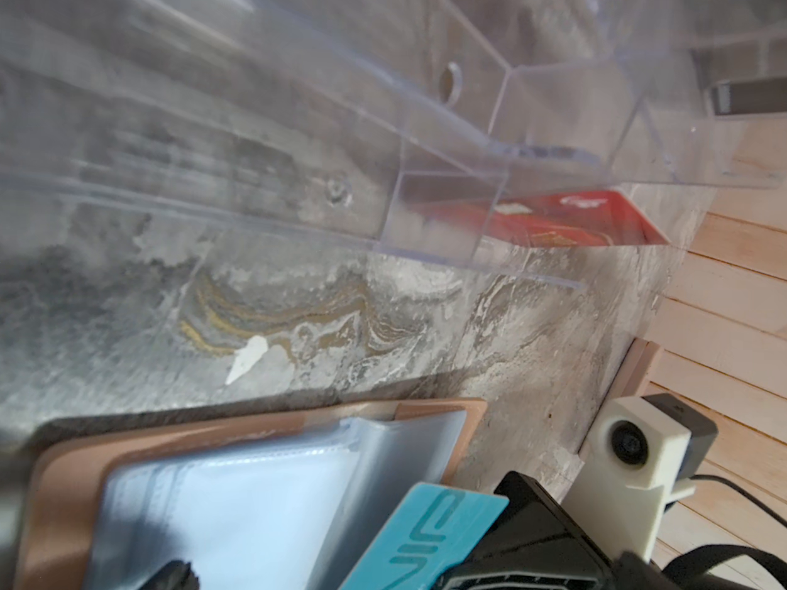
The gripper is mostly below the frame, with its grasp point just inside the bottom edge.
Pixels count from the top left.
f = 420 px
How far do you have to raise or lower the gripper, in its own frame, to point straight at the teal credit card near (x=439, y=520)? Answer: The TCP, moving up or down in the gripper frame to center on the teal credit card near (x=439, y=520), needs to go 3.6 centimeters down.
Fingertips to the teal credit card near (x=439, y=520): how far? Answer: Around 6.1 centimeters to the teal credit card near (x=439, y=520).
